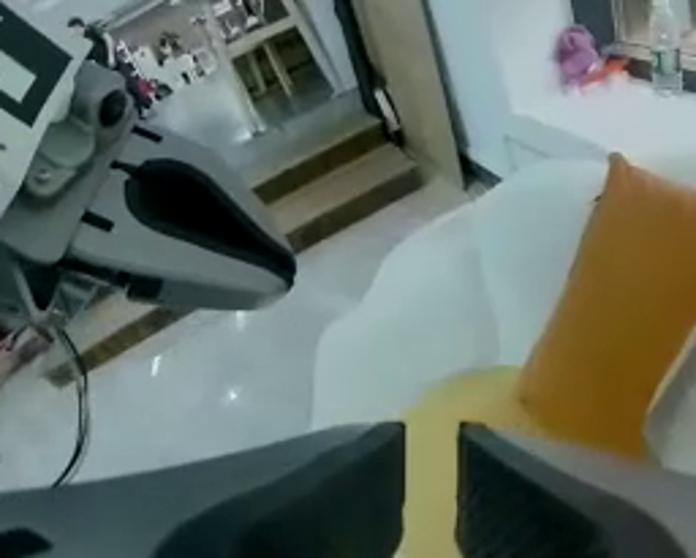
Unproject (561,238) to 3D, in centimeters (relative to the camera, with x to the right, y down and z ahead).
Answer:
(32.1, -5.7, 56.1)

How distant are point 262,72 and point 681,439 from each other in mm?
2939

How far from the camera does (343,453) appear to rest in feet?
0.313

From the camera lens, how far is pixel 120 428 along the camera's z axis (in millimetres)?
1425

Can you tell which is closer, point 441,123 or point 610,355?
point 610,355

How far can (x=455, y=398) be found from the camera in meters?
0.644

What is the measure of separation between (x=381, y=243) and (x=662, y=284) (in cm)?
119.4

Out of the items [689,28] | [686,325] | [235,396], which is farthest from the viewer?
[235,396]

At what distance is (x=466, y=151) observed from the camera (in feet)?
4.519

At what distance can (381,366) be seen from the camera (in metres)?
0.715

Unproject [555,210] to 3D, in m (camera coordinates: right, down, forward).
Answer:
(0.319, -0.102, 0.571)

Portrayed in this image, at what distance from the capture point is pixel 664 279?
353mm

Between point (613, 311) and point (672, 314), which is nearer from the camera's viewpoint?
point (672, 314)

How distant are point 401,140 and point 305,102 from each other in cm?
75.2

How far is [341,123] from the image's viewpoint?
1.912 m

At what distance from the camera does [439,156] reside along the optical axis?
1.544m

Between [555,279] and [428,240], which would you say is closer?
[555,279]

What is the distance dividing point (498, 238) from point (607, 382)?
0.313 metres

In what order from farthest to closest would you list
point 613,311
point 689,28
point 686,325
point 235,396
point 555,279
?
1. point 235,396
2. point 689,28
3. point 555,279
4. point 613,311
5. point 686,325

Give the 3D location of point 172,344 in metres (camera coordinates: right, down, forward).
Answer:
(-0.679, 0.257, 1.597)

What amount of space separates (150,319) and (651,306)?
5.479 ft

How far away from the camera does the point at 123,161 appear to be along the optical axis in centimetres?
19.7

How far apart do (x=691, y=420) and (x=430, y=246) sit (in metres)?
0.506
